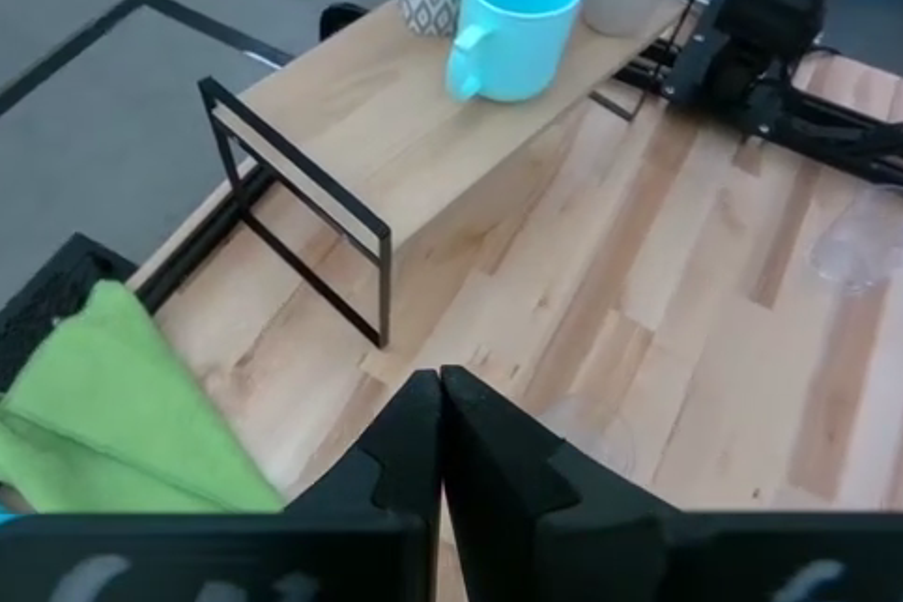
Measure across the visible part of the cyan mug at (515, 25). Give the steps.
Actual size ≈ 8.2 cm
Endpoints: (460, 16), (569, 35)
Size in pixels = √((569 - 460)² + (35 - 16)²) = 111 px
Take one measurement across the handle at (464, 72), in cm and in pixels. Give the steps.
Actual size ≈ 5.6 cm
Endpoints: (460, 100), (472, 24)
Size in pixels = √((472 - 460)² + (100 - 24)²) = 77 px
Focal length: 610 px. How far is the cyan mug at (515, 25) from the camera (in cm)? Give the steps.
Depth = focal length × actual size / size in pixels = 610 × 8.2 / 111 = 45.1 cm
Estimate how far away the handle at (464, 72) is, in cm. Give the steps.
Depth = focal length × actual size / size in pixels = 610 × 5.6 / 77 = 44.4 cm
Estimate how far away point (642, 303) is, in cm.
57.8
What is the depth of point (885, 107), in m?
0.71
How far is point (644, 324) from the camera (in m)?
0.57
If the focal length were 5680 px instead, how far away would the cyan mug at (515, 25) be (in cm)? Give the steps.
Depth = focal length × actual size / size in pixels = 5680 × 8.2 / 111 = 419.6 cm
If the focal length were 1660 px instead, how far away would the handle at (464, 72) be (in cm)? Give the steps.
Depth = focal length × actual size / size in pixels = 1660 × 5.6 / 77 = 120.7 cm
